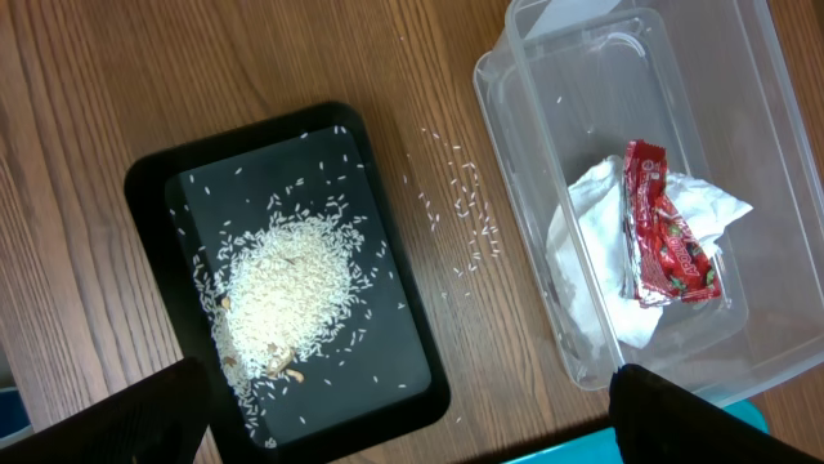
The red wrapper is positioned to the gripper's right.
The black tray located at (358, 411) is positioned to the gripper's left.
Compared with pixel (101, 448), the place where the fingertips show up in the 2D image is higher.
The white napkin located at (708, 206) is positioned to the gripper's right.
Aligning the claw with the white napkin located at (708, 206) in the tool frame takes 245 millimetres right and 59 millimetres down.
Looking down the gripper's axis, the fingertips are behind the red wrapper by 215 millimetres.
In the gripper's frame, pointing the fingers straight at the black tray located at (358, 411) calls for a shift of 49 millimetres left and 231 millimetres down.
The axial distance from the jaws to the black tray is 191 millimetres.
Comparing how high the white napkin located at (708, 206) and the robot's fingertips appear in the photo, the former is higher.
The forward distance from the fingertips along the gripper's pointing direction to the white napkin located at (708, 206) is 249 millimetres.
